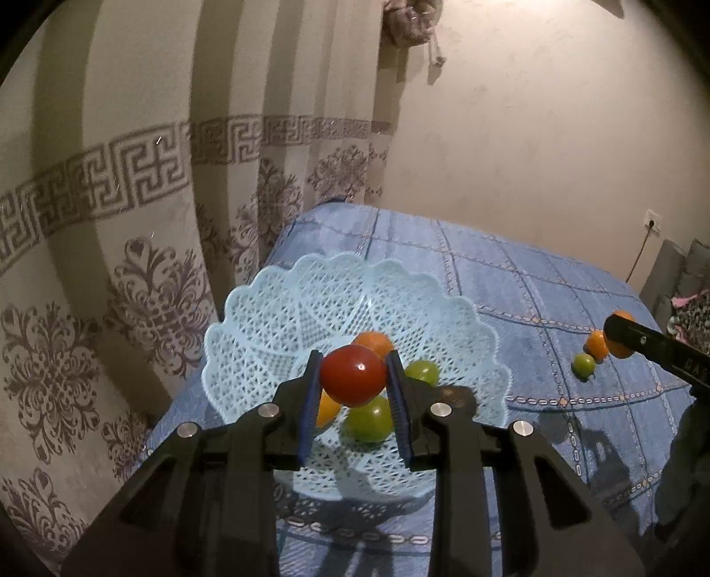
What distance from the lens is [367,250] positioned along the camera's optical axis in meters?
0.38

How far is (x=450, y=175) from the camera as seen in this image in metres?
1.03

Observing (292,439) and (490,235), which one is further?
(490,235)

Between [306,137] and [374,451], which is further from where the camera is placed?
[306,137]

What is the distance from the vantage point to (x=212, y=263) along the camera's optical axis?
0.944ft

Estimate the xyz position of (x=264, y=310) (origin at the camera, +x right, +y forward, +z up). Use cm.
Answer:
(-7.4, 22.2, -1.6)

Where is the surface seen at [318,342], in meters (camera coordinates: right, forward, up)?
(-0.031, 0.243, -0.046)

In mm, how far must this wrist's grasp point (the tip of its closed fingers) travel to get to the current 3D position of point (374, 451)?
83

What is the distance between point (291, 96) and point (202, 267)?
292 millimetres

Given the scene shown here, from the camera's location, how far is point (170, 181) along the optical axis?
142mm

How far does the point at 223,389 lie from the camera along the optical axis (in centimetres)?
14.9

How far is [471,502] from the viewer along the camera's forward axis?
41 mm

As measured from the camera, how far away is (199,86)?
0.18 meters

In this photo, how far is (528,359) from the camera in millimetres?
253

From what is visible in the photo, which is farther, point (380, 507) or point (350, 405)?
point (380, 507)

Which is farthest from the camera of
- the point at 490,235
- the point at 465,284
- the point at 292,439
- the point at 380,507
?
the point at 490,235

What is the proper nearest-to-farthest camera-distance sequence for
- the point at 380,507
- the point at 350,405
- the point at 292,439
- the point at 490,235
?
the point at 292,439
the point at 350,405
the point at 380,507
the point at 490,235

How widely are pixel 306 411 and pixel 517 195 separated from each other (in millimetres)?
1265

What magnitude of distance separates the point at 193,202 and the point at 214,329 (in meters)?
0.10

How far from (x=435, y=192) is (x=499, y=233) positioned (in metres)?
0.36

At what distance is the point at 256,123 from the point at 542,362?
0.40 m

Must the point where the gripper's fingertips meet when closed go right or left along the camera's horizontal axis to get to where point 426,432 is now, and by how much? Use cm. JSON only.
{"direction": "right", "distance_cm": 2.2}

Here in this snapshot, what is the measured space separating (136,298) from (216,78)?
0.695ft

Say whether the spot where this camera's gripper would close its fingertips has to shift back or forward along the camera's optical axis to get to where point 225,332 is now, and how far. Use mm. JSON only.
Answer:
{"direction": "forward", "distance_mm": 50}

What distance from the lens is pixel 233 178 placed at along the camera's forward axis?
238mm

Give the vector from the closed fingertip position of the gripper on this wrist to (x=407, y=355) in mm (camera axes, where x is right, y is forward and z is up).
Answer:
(51, 110, -24)

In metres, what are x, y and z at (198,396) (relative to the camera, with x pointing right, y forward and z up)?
(-0.121, 0.179, -0.082)
